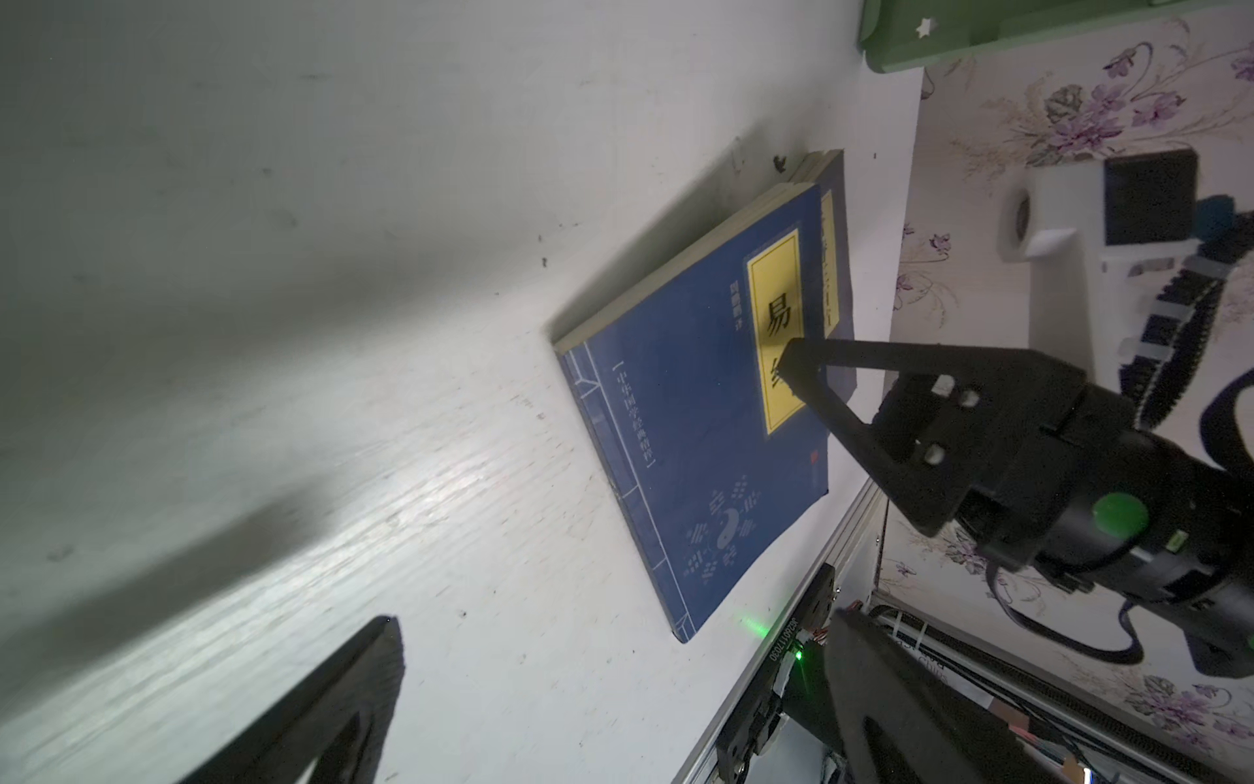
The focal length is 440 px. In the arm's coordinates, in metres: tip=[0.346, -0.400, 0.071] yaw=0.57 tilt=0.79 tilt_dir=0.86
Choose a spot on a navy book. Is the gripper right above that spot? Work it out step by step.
Navy book: at (712, 447)
Spot straight below the gripper: (472, 521)
Error right in the image ~ 0.110 m
Error up in the image ~ -0.004 m
Image right, in the arm's axes = (cos(yaw), sin(yaw)) = (cos(0.57), sin(0.57)) = (0.842, 0.540)
Image up, in the arm's axes = (-sin(yaw), cos(yaw)) = (-0.540, 0.842)
Move = error right * image right + error up * image up = 0.110 * (0.842, 0.540) + (-0.004) * (-0.540, 0.842) = (0.095, 0.056) m
Target = tip + move = (0.346, -0.400) + (0.095, 0.056) = (0.441, -0.344) m
Distance to move = sqrt(0.095**2 + 0.056**2) = 0.110 m
Lined up (within 0.02 m)? 0.110 >= 0.02, so no
